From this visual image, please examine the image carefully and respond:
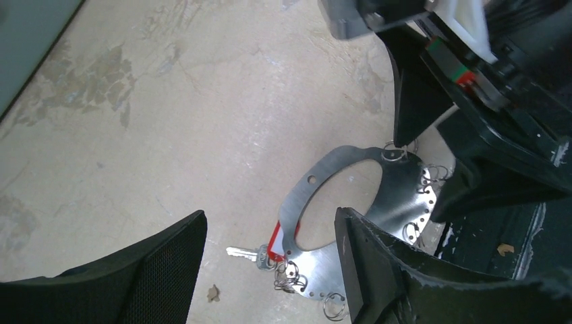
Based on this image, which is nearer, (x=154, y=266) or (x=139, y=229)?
(x=154, y=266)

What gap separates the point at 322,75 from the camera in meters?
0.321

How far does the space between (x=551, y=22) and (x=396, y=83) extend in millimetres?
95

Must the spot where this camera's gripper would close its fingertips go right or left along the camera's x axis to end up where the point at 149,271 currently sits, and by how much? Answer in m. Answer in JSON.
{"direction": "left", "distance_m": 0.032}

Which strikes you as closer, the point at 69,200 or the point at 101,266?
the point at 101,266

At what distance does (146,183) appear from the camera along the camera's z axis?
32.7 centimetres

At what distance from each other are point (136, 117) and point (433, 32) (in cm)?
32.8

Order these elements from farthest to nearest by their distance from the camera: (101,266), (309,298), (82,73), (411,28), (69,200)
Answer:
(82,73) > (69,200) > (309,298) > (411,28) > (101,266)

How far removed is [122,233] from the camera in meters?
0.319

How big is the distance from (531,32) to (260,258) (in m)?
0.261

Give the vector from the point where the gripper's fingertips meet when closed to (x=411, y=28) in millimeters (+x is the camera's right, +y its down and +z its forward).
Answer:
(80, -105, 25)

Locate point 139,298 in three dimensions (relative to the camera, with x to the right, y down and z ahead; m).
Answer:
(-0.040, 0.036, 0.077)

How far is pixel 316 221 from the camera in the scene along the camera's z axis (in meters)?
0.289

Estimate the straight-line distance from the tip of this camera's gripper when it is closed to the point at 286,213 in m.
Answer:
0.148

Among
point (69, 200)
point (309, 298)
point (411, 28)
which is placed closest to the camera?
point (411, 28)

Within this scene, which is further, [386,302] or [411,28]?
[411,28]

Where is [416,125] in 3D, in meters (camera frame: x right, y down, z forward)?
(0.104, -0.031, 0.238)

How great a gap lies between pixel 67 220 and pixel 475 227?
433 mm

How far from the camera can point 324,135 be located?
30.7 cm

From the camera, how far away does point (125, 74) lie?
365 millimetres

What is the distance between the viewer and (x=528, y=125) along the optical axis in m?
0.124

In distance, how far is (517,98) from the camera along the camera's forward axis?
0.373 ft

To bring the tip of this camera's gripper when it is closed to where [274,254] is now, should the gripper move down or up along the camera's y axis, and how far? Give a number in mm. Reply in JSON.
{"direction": "down", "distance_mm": 66}

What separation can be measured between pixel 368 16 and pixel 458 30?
40 mm

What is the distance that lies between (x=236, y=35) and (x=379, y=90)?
0.598 ft

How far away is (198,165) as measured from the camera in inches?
12.68

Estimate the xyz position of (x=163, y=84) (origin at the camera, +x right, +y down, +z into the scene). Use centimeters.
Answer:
(-15.4, -9.6, 35.3)
